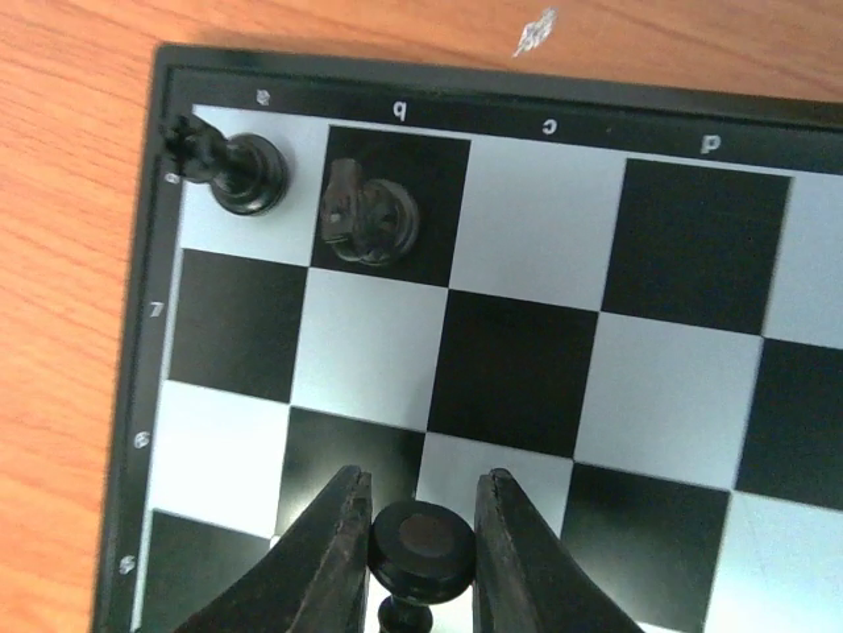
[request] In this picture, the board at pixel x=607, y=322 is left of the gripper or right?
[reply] right
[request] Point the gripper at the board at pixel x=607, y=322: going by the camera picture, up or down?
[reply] up
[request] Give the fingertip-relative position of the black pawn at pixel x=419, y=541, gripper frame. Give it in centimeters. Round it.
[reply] left by 0 centimeters, down by 0 centimeters, back by 1 centimeter
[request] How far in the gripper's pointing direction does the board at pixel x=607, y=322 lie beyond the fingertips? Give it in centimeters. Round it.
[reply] 2 centimeters
